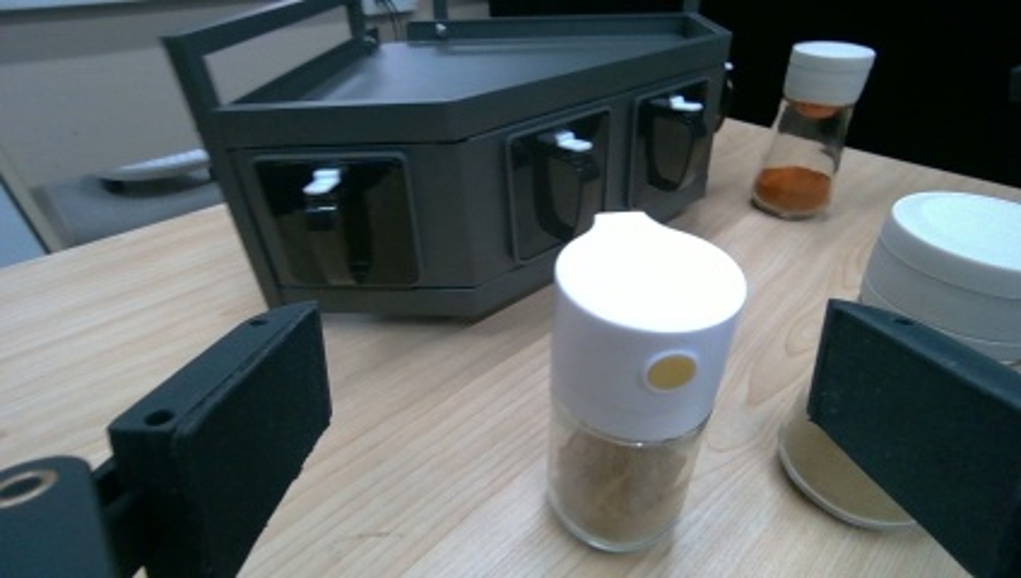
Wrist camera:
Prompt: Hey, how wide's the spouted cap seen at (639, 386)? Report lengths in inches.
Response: 2.2 in or so.

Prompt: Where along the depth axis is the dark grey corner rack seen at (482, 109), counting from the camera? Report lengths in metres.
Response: Roughly 0.288 m.

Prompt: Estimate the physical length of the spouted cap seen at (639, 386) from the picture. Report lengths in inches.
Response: My estimate is 3.2 in.

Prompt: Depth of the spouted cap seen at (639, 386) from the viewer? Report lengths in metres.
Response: The spouted cap seen at (639, 386) sits about 0.174 m away.

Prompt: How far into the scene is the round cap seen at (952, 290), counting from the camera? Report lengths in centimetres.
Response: I'd estimate 16.9 cm.

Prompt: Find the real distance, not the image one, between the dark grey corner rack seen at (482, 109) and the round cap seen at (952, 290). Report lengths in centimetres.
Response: roughly 22.2 cm

